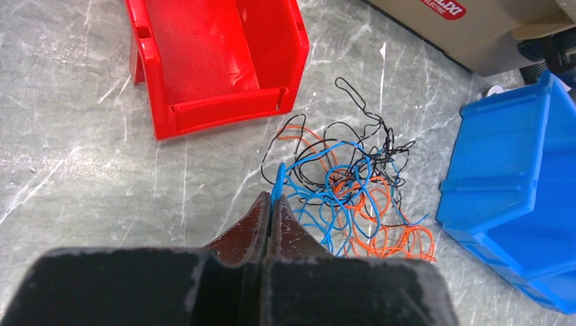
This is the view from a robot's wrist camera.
The vector from pixel (352,188) to the blue bin at (502,184) has a length of 183mm.
The depth at pixel (142,102) is 236mm.
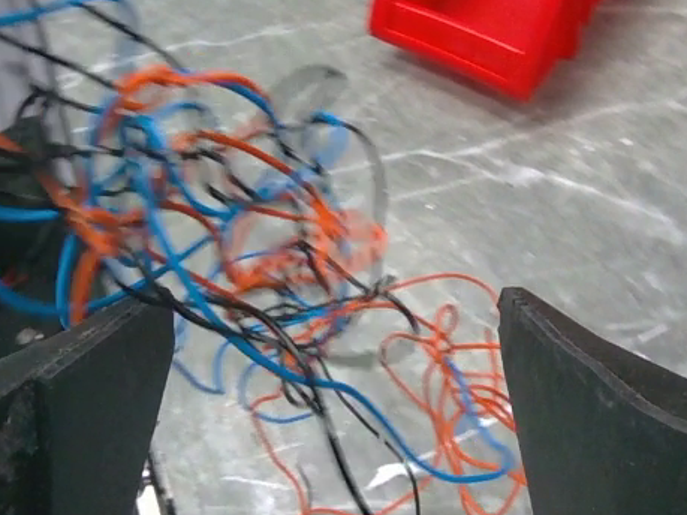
The vector from pixel (15,39) to pixel (669,78) has a length of 517mm.
The depth at pixel (499,95) is 405mm.
